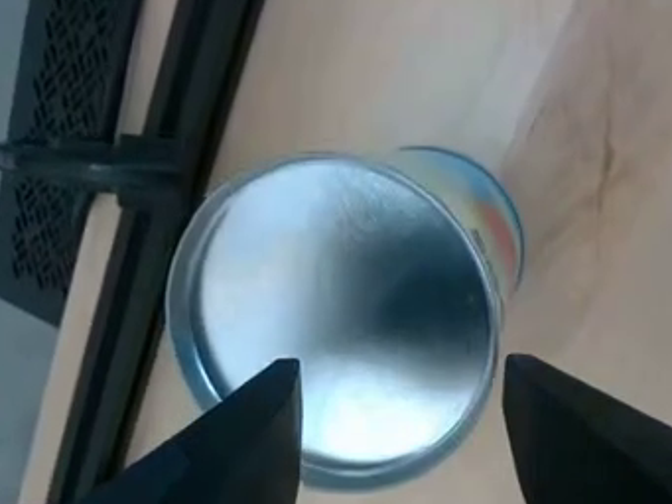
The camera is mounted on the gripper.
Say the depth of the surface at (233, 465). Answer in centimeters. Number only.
6.7
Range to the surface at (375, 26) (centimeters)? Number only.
20.8
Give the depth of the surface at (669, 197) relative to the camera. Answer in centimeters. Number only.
18.8
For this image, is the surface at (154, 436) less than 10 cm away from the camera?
no
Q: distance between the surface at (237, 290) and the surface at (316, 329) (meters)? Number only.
0.018
